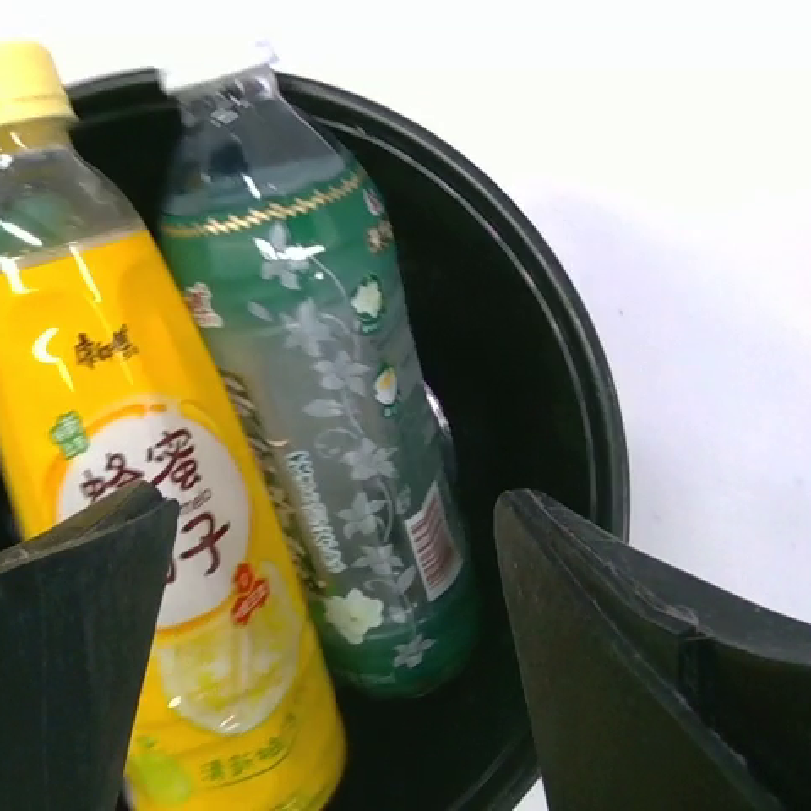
In 3D, how far are the fingertips from the green floral bottle at (277, 235)?
0.083 m.

How far are the fingers' ends from the yellow bottle at (103, 392)?
0.072 m.

